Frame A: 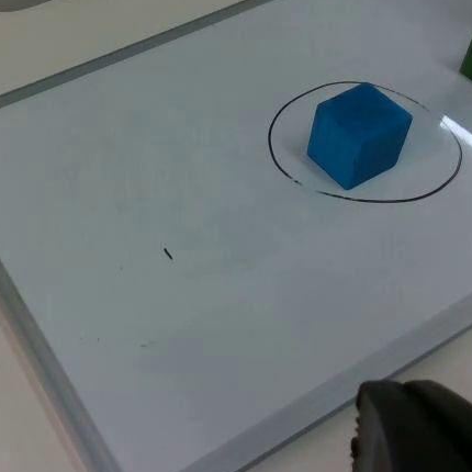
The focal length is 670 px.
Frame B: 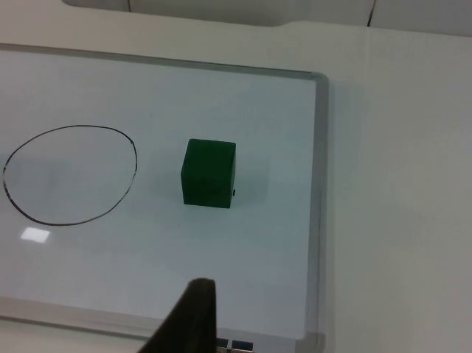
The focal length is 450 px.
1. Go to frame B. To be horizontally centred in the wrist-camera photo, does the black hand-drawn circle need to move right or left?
right
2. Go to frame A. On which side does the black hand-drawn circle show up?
right
